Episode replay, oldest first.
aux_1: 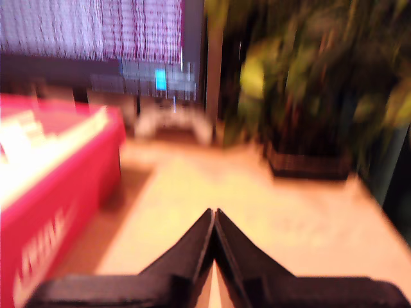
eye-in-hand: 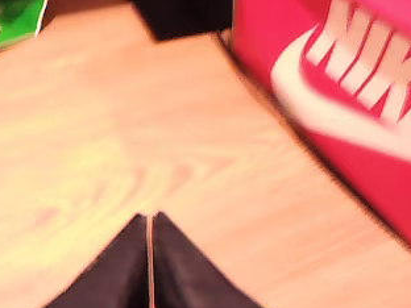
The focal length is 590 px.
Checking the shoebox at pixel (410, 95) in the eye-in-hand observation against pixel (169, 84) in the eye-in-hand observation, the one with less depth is the shoebox at pixel (410, 95) in the eye-in-hand observation.
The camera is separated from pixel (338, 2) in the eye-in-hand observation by 35.5 cm.
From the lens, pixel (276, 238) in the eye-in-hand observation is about 35.1 cm away.
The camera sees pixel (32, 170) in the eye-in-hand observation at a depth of 39.1 cm.
